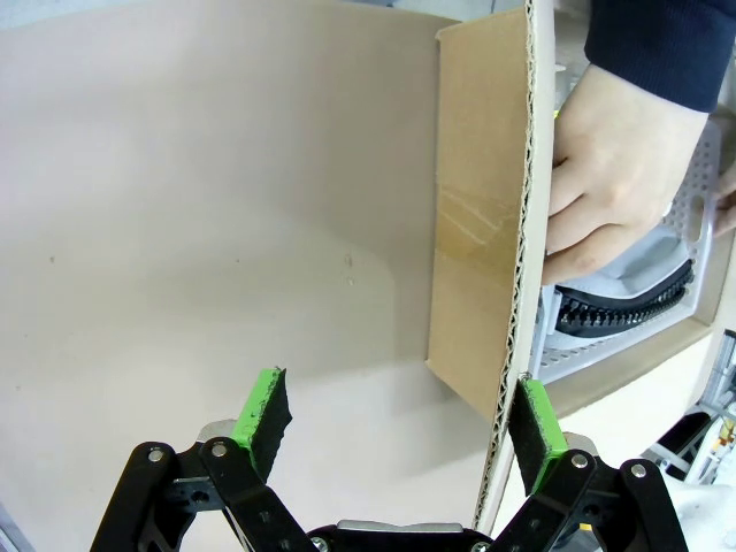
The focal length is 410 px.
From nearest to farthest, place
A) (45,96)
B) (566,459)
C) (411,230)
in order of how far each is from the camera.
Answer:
(566,459) → (45,96) → (411,230)

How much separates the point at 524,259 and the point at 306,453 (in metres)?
0.24

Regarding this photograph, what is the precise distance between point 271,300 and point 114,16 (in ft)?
0.69

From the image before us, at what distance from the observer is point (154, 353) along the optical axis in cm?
23.2

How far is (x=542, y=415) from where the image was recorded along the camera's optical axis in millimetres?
114

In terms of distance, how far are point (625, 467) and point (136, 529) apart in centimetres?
11.4

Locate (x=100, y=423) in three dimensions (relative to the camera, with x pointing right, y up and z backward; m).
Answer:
(-0.181, -0.083, -0.222)

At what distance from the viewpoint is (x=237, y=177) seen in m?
0.23

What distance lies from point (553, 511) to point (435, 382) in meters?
0.27

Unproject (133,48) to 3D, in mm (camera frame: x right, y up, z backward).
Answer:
(-141, 144, -182)

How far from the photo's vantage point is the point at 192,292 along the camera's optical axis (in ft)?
0.78

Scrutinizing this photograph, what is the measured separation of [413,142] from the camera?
0.920 feet

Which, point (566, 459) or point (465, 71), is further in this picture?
point (465, 71)

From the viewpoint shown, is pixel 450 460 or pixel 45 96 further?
pixel 450 460

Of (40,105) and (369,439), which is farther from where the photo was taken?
(369,439)

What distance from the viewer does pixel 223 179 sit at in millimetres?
229

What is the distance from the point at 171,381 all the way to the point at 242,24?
0.749 feet

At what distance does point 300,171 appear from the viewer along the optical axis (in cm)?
25.0

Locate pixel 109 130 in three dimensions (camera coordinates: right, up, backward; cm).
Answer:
(-15.2, 9.5, -19.0)

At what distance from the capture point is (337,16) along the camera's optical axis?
0.23m

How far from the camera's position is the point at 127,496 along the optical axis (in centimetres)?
7.3

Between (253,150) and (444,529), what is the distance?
22.6 centimetres

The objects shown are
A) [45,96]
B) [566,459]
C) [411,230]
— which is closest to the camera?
[566,459]
